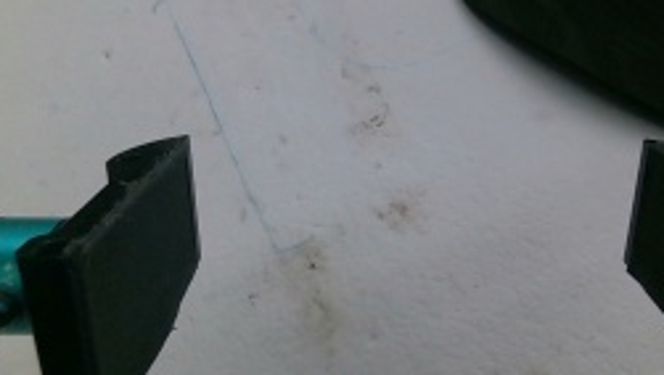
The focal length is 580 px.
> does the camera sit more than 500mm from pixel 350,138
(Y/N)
N
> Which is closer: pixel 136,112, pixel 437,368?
pixel 437,368
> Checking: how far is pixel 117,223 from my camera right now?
roughly 76mm
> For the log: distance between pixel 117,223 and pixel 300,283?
roughly 118mm
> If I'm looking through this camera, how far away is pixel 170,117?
roughly 233mm
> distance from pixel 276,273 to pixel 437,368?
roughly 59mm
